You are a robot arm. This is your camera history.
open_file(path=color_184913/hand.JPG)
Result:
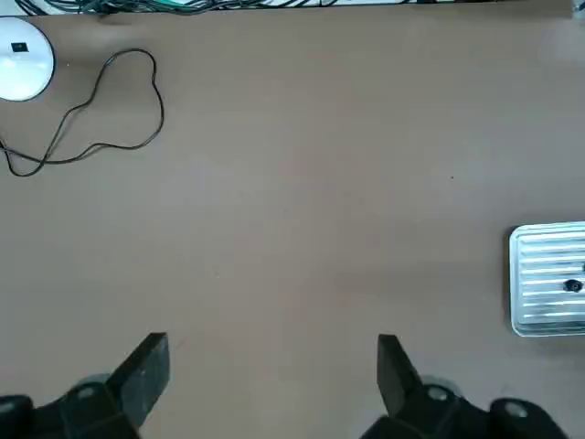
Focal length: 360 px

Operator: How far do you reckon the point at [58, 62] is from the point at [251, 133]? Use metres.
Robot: 0.376 meters.
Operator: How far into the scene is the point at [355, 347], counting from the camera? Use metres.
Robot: 0.647 meters.
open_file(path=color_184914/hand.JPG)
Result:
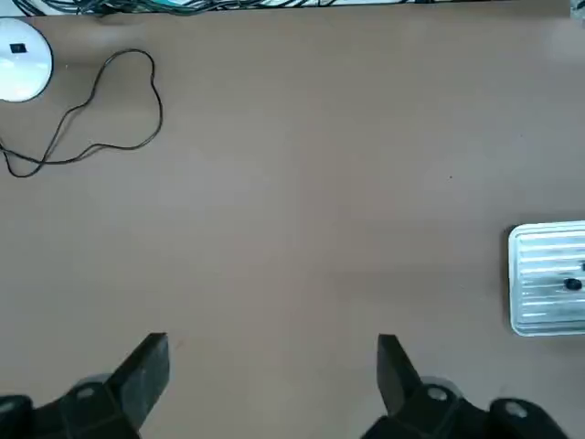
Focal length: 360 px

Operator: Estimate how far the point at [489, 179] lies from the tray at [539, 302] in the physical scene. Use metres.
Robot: 0.237 meters.
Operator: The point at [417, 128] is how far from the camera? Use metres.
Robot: 0.622 meters.
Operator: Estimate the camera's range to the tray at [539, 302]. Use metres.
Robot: 0.627 meters.
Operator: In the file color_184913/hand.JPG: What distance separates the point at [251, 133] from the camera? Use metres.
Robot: 0.632 meters.
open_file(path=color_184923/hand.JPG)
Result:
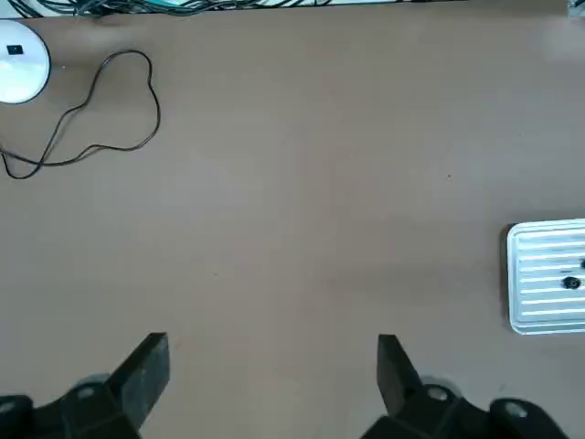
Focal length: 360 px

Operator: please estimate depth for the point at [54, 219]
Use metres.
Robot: 0.653 meters.
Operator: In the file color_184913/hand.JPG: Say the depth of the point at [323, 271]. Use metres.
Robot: 0.641 meters.
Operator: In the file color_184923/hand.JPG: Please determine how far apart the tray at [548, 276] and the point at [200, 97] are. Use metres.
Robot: 0.696 meters.
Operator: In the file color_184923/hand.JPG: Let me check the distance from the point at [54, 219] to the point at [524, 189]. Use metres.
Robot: 0.853 meters.
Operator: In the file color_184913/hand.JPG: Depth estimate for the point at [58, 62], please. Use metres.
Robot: 0.637 meters.
